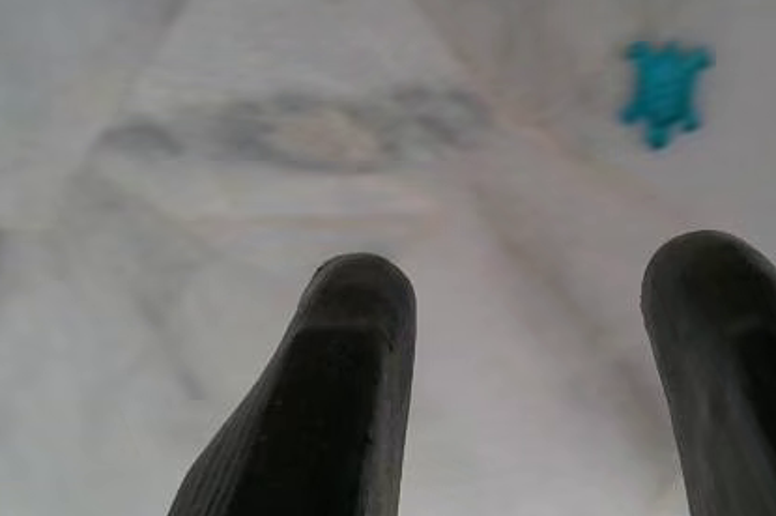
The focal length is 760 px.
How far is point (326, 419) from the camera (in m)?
0.064
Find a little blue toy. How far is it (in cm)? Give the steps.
Position in the image: (670, 71)
Opposite edges: (662, 149), (671, 43)
Size in the image = √((671 − 662)² + (149 − 43)²) = 106 px
Physical size ≈ 9.0 cm
Depth = focal length × physical size ÷ size in the image = 760 × 9.0 ÷ 106 = 64.5 cm
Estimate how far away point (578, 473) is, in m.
0.644
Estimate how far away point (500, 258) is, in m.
0.661
